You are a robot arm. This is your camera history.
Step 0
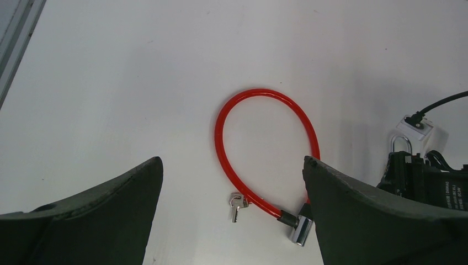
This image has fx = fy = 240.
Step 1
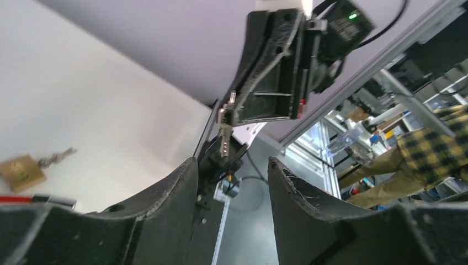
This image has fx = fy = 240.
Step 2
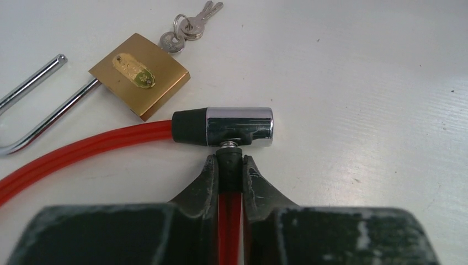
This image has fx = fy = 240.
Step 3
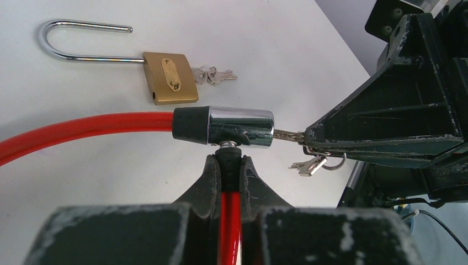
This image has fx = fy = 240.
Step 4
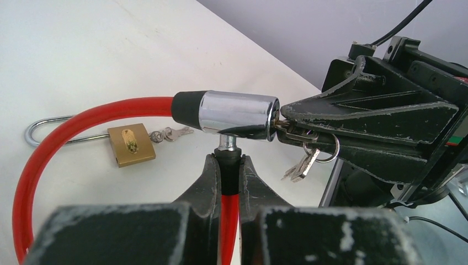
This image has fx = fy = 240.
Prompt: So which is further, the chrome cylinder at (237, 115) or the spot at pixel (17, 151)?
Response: the spot at pixel (17, 151)

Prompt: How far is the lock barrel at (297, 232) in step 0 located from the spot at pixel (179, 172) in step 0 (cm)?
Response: 19.1 centimeters

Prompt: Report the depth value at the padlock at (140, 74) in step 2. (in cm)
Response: 16.0 centimeters

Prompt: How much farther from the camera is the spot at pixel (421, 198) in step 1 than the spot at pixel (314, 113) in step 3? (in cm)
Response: 327.7 centimeters

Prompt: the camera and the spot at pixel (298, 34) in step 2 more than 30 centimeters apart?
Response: no

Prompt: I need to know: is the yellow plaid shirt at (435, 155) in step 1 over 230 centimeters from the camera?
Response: no

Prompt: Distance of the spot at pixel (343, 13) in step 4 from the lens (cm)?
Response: 55.0 centimeters

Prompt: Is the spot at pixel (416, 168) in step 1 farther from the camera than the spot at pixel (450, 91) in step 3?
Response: yes

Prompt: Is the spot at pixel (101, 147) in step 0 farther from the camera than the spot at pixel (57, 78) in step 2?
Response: yes

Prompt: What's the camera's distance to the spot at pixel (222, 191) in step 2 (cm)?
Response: 8.9 centimeters

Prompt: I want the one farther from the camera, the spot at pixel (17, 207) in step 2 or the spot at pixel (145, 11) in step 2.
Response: the spot at pixel (145, 11) in step 2

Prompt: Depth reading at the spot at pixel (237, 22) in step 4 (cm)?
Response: 69.0 centimeters

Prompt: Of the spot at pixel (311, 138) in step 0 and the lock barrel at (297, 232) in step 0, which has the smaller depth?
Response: the lock barrel at (297, 232) in step 0

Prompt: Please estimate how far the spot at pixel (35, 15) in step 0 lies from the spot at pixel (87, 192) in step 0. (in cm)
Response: 40.3 centimeters

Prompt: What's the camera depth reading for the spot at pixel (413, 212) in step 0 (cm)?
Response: 6.2 centimeters

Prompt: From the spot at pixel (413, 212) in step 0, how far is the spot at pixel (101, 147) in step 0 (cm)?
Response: 35.2 centimeters

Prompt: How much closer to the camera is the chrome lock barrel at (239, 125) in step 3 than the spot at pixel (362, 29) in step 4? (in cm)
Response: 41.0 centimeters

